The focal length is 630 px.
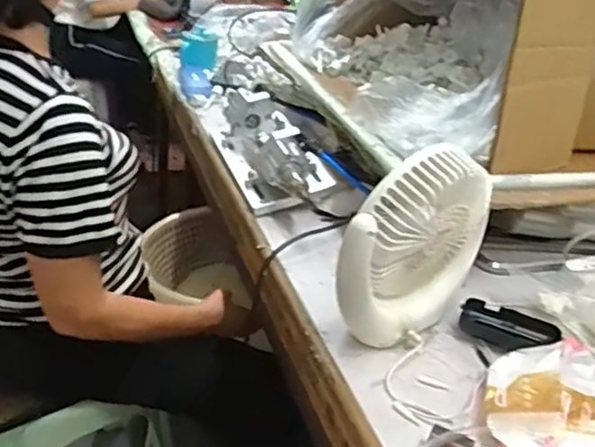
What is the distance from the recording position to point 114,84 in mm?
2345

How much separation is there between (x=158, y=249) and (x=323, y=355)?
610mm

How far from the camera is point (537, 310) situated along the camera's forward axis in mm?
767

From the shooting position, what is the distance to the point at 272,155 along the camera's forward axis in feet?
2.998

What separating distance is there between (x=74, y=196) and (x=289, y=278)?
27.3cm

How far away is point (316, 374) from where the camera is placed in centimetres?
64.9

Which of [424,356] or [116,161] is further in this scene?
[116,161]

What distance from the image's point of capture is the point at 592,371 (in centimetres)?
61.4

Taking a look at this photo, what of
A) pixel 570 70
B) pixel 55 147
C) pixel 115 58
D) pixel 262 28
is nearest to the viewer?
pixel 55 147

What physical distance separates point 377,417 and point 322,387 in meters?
0.063

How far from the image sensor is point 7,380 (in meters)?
0.917

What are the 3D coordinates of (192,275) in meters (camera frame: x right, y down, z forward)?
(-0.205, 0.101, 1.232)

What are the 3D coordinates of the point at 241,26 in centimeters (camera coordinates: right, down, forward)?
(-14.2, -49.8, 159.9)

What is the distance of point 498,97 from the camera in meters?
0.766

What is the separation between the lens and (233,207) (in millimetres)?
929

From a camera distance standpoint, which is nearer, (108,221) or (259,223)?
(108,221)

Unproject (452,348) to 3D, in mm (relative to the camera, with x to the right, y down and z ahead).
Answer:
(172, 139, 702)

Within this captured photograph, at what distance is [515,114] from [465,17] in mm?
260

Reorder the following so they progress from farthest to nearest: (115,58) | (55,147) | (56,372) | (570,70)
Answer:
(115,58)
(56,372)
(570,70)
(55,147)

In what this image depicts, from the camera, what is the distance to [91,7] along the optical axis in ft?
6.883

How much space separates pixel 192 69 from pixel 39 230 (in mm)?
807

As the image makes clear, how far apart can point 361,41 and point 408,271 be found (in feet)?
2.147

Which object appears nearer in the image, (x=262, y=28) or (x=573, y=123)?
(x=573, y=123)
